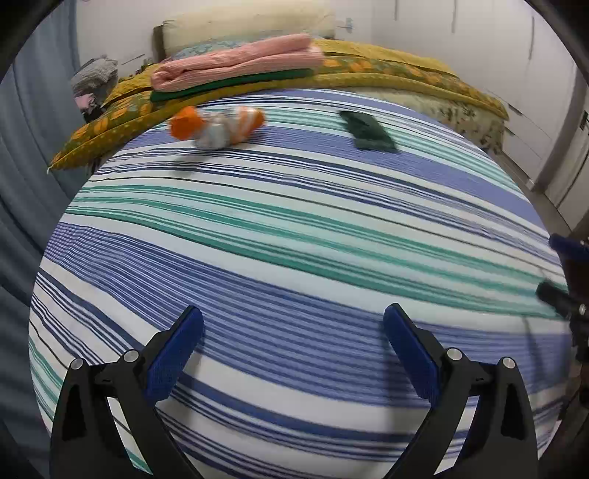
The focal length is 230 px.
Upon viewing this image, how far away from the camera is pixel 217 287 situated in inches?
5.15

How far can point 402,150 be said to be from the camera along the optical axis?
230 mm

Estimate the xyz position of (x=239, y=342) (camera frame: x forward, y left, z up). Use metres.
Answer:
(0.111, 0.029, -0.051)

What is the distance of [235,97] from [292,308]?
1.309ft

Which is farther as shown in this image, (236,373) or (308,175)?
(308,175)

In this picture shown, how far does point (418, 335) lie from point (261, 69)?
45.8 cm

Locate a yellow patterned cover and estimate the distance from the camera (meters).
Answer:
[405,74], 0.444 meters

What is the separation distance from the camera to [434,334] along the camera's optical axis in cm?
11.0

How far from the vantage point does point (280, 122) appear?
266mm

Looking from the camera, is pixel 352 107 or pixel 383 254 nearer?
pixel 383 254

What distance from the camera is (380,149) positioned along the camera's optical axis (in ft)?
0.74

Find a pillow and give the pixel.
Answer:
(250, 26)

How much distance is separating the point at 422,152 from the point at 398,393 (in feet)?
0.86

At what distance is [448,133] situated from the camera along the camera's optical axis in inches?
11.30

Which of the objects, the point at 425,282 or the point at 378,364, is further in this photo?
the point at 425,282

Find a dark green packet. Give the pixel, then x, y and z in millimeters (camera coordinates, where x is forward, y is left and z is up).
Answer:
[366, 129], at (228, -84, 136)

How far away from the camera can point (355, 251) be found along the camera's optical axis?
0.479ft

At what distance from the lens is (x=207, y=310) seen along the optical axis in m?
0.12

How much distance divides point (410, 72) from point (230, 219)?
0.68m

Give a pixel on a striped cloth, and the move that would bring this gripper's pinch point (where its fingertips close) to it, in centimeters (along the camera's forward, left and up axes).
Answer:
[294, 257], offset (1.2, -0.1, 2.8)

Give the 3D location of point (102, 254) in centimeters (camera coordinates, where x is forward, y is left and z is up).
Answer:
(14.5, 16.7, -0.7)
